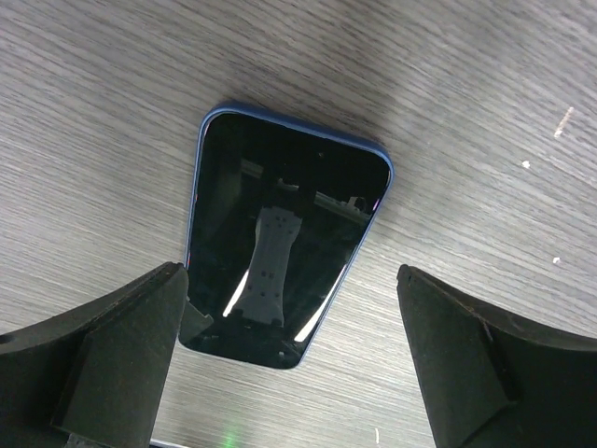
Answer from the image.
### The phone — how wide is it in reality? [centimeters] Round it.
approximately 7cm

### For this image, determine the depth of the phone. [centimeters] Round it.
approximately 15cm

